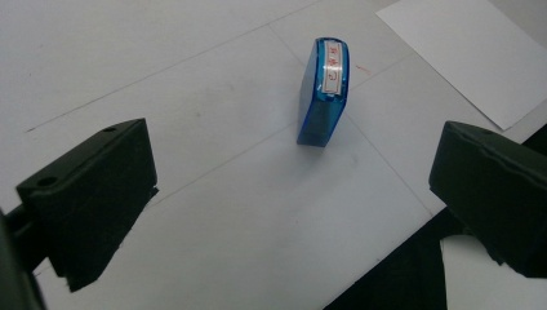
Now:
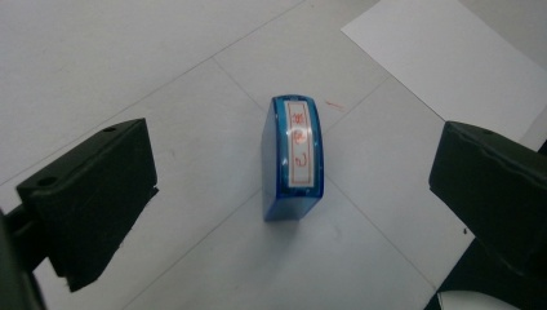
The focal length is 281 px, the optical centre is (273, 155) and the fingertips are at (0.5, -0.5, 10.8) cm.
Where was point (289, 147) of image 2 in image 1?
[325, 67]
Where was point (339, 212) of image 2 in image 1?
[358, 147]
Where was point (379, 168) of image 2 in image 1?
[396, 120]
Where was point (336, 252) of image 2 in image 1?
[351, 175]
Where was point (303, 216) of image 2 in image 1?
[328, 140]
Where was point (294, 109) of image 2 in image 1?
[331, 45]
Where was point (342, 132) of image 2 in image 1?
[367, 89]
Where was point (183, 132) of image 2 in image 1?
[241, 74]
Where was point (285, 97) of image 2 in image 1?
[325, 38]
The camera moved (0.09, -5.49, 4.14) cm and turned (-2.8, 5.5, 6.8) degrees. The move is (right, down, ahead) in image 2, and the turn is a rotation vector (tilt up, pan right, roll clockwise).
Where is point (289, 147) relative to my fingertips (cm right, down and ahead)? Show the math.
Match in image 1: (325, 67)
Lens distortion: small
Without the rotation = (325, 67) rotated by (2.8, -5.5, -6.8) degrees = (287, 49)
Shift in y = 49 − 147 = -98 px
Pixels from centre = 49 − 155 = -106 px
Depth = (focal length × move down − pixels from centre × move ahead) / shift = (281 × (-5.49) − (-106) × 4.14) / (-98) = (-1542.69 − (-438.84)) / (-98) = -1103.85 / (-98) = 11.3 cm
Right of the camera = (x − centre x) × depth / focal length = (289 − 273) × 11.3 / 281 = 0.6 cm
Down from the camera = (y − centre y) × depth / focal length = (147 − 155) × 11.3 / 281 = -0.3 cm
From the fingertips = (right, down, depth) − fingertips = (0.6, -0.3, 11.3) − (0.5, -0.5, 10.8) = (0.1, 0.2, 0.5) cm
Between the fingers? yes
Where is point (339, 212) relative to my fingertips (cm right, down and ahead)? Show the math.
Match in image 1: (358, 147)
Lens distortion: small
Without the rotation = (358, 147) rotated by (2.8, -5.5, -6.8) degrees = (327, 125)
Shift in y = 125 − 212 = -87 px
Pixels from centre = 125 − 155 = -30 px
Depth = (focal length × move down − pixels from centre × move ahead) / shift = (281 × (-5.49) − (-30) × 4.14) / (-87) = (-1542.69 − (-124.2)) / (-87) = -1418.49 / (-87) = 16.3 cm
Right of the camera = (x − centre x) × depth / focal length = (339 − 273) × 16.3 / 281 = 3.8 cm
Down from the camera = (y − centre y) × depth / focal length = (212 − 155) × 16.3 / 281 = 3.3 cm
From the fingertips = (right, down, depth) − fingertips = (3.8, 3.3, 16.3) − (0.5, -0.5, 10.8) = (3.3, 3.8, 5.5) cm
Between the fingers? no
